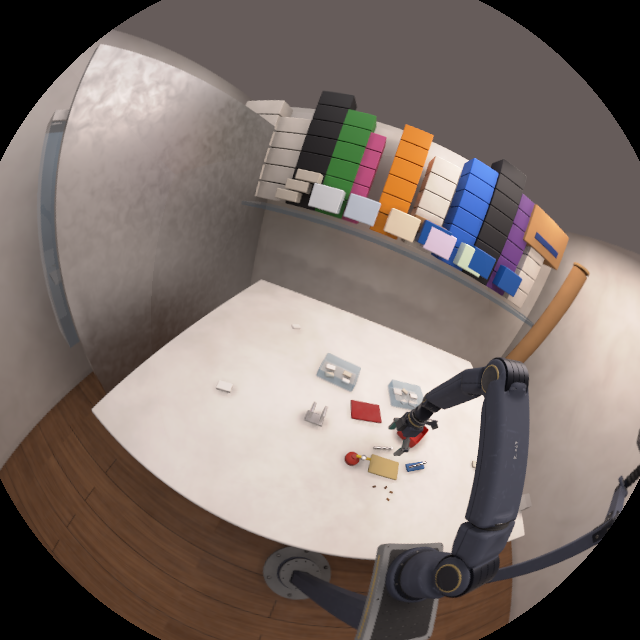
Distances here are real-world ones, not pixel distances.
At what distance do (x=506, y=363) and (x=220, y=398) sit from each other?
32.40 inches

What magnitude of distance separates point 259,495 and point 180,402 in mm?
415

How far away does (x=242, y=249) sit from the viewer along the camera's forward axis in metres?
1.758

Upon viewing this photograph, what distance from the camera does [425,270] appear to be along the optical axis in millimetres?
1772

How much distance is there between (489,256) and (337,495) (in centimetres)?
172.5

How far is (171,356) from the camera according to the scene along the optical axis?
759 mm

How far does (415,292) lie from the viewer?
1.887 metres

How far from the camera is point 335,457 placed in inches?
24.86

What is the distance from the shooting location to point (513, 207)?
1.025m

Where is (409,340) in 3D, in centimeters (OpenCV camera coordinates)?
(66.7, 15.3, 150.5)

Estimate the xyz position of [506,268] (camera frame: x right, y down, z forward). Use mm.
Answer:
(1447, -399, 1194)

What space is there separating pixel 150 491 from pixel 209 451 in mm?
881

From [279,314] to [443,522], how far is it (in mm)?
1339

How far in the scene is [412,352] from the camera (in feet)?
4.498

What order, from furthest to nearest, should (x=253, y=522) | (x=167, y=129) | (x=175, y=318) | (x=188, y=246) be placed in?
(x=175, y=318)
(x=188, y=246)
(x=167, y=129)
(x=253, y=522)

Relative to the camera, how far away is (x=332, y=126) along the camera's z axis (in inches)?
45.12

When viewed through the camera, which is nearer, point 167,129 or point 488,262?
point 167,129

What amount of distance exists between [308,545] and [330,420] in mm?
475

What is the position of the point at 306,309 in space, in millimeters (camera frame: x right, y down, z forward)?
(-91, -71, 1443)

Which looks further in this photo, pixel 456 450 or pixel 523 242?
pixel 523 242

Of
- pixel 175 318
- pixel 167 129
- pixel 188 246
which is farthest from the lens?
pixel 175 318

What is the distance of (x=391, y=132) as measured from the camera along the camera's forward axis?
4.193 feet

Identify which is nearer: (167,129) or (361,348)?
(167,129)
